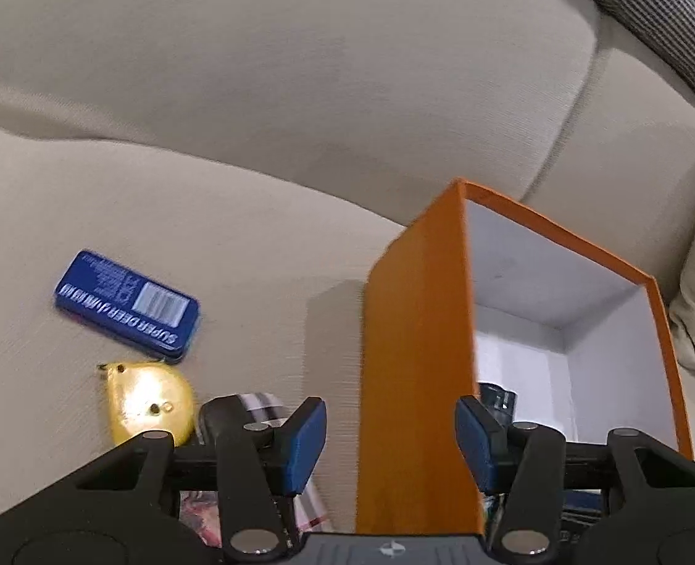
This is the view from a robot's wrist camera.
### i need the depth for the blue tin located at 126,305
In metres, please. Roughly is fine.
0.25 meters.

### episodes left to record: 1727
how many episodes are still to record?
1727 episodes

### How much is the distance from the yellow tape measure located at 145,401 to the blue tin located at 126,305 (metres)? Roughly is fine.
0.06 meters.

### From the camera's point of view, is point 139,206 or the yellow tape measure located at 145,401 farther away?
Point 139,206.

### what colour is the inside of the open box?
The inside of the box is white.

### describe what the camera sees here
A black two-jaw gripper is over a beige couch with an orange open box with a white interior on the right and a few small items on the left.

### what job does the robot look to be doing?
It looks like it's moving small items between the couch and the open box.

